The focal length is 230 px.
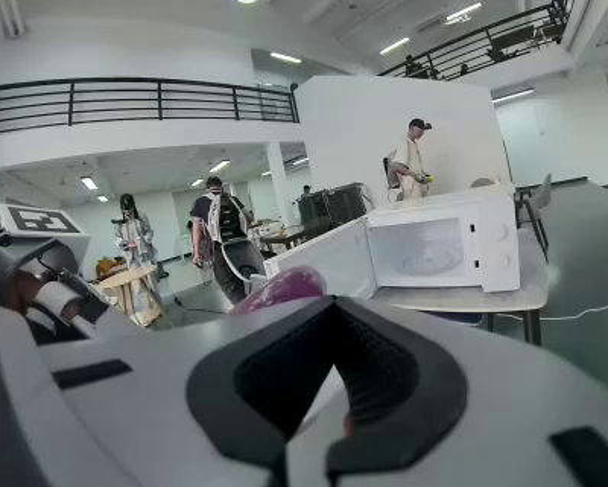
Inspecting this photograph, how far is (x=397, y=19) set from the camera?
394.1 centimetres

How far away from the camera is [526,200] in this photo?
4.883 ft

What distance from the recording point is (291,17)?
13.652 ft

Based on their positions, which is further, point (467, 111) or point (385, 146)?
point (385, 146)

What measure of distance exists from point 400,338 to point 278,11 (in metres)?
7.034

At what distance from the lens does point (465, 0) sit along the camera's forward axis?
2.684 meters

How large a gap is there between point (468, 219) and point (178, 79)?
16.000 ft

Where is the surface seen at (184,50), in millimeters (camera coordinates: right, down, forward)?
(-2473, -3482, 3264)

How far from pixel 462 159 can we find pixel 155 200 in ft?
22.744

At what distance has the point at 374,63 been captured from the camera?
5412 mm

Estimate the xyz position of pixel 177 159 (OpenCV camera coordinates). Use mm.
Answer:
(-2502, -1510, 4048)

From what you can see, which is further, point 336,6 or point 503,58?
point 336,6

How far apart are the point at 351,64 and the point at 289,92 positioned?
246.1 cm

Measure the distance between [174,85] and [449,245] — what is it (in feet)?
15.716

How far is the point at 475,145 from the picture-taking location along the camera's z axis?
243.2 centimetres

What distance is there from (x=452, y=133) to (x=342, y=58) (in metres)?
4.735

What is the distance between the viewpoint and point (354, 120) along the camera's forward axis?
3.680 metres

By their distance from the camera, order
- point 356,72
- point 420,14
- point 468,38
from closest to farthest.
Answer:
point 468,38 < point 420,14 < point 356,72

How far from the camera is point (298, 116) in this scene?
4759 millimetres

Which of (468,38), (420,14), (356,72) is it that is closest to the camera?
(468,38)

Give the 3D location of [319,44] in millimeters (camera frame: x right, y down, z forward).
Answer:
(264, -5308, 4762)

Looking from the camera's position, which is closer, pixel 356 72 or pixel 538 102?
pixel 538 102

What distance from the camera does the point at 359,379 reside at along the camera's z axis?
99 millimetres
